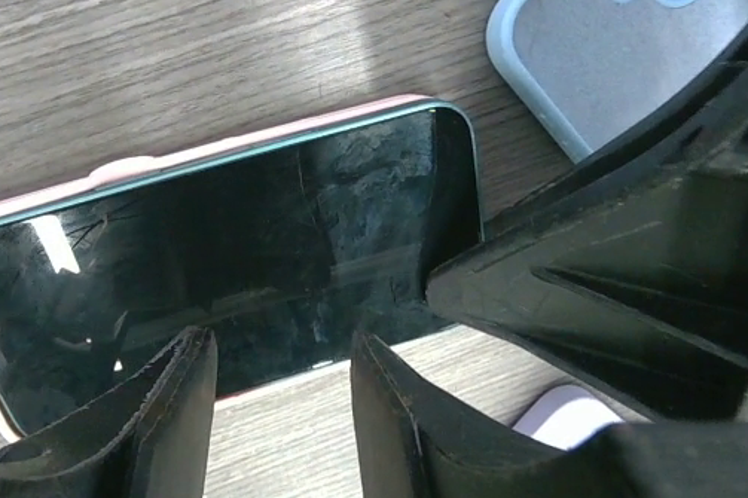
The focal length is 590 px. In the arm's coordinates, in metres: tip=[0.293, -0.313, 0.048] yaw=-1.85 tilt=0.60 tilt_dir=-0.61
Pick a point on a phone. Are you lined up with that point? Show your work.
Phone: at (287, 237)
Spot straight below the gripper: (264, 308)
Gap right in the picture ≈ 0.006 m
Gap up in the picture ≈ 0.023 m
Picture right, in the arm's axes = (cos(yaw), sin(yaw)) = (cos(-1.85), sin(-1.85)) = (-0.276, -0.961)
Picture up, in the arm's axes = (-sin(yaw), cos(yaw)) = (0.961, -0.276)
Move = gap right · picture right + gap up · picture up = 0.006 · (-0.276, -0.961) + 0.023 · (0.961, -0.276) = (0.020, -0.012) m
New position = tip + move = (0.293, -0.313) + (0.020, -0.012) = (0.313, -0.325) m
Length of the move = √(0.020² + (-0.012)²) = 0.023 m
Lined up (within 0.02 m)? 0.023 ≥ 0.02, so no
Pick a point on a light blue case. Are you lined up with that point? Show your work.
Light blue case: at (592, 43)
Spot straight below the gripper: (264, 308)
Gap right in the picture ≈ 0.100 m
Gap up in the picture ≈ 0.076 m
Picture right, in the arm's axes = (cos(yaw), sin(yaw)) = (cos(-1.85), sin(-1.85)) = (-0.276, -0.961)
Picture up, in the arm's axes = (-sin(yaw), cos(yaw)) = (0.961, -0.276)
Move = gap right · picture right + gap up · picture up = 0.100 · (-0.276, -0.961) + 0.076 · (0.961, -0.276) = (0.045, -0.117) m
New position = tip + move = (0.293, -0.313) + (0.045, -0.117) = (0.338, -0.430) m
Length of the move = √(0.045² + (-0.117)²) = 0.125 m
Lined up (within 0.02 m)? 0.125 ≥ 0.02, so no
